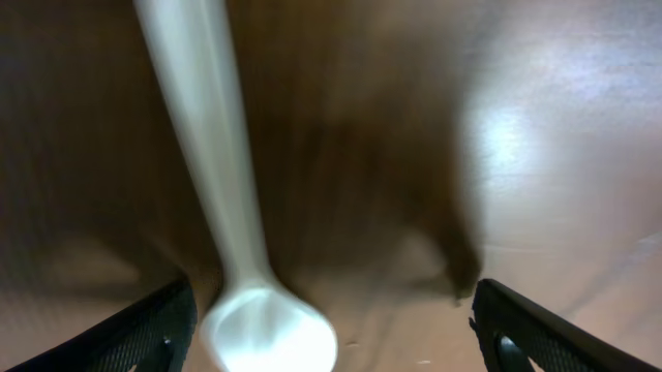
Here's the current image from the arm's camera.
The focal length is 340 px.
Your fingertips get to the spoon if you move the hand 0.8 in left, 0.6 in down and 0.1 in forward.
